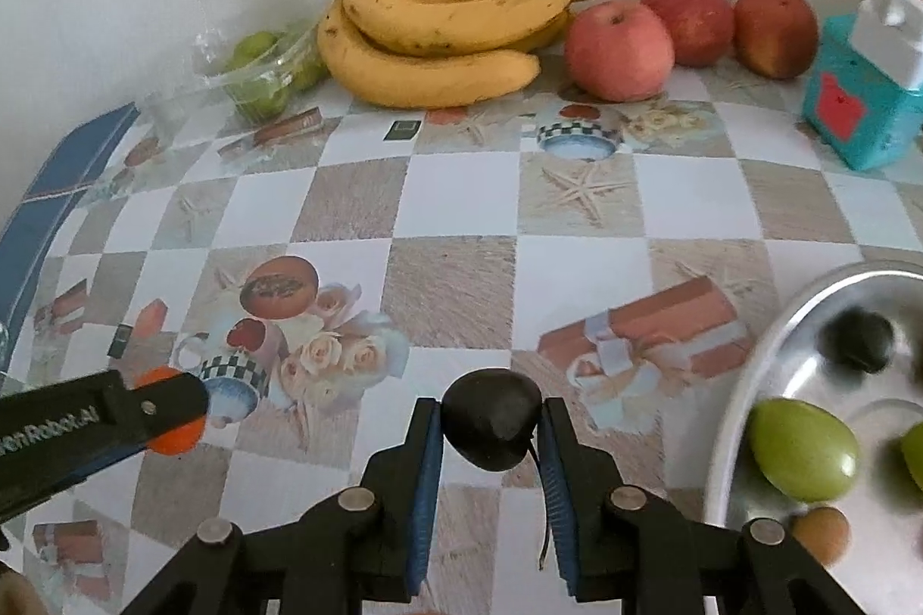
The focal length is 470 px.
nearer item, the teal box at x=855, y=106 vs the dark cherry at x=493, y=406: the dark cherry
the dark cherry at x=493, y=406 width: 1.0 in
